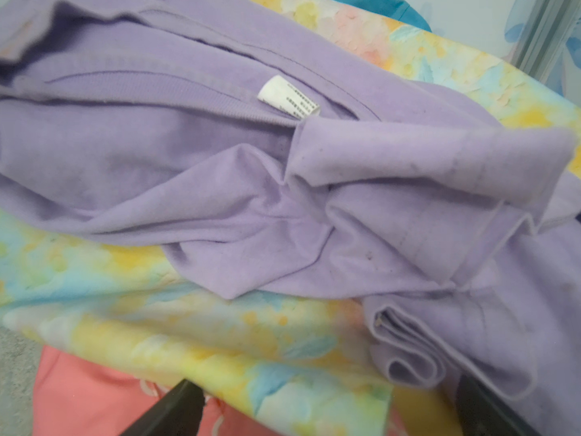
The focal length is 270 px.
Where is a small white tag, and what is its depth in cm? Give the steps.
Pixel: (279, 93)
Edge pixels: (264, 85), (318, 112)
Size in pixels = sqrt((318 - 264)^2 + (112 - 85)^2) = 60 px
Physical size: about 2.8 cm
Distance = focal length * physical size / size in pixels = 270 * 2.8 / 60 = 12.6 cm
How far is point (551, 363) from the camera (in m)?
0.102
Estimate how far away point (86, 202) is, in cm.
11.8
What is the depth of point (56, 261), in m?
0.135
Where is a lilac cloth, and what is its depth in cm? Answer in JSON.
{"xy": [402, 204], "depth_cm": 9.2}
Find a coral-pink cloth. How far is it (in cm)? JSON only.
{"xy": [90, 399], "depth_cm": 11.8}
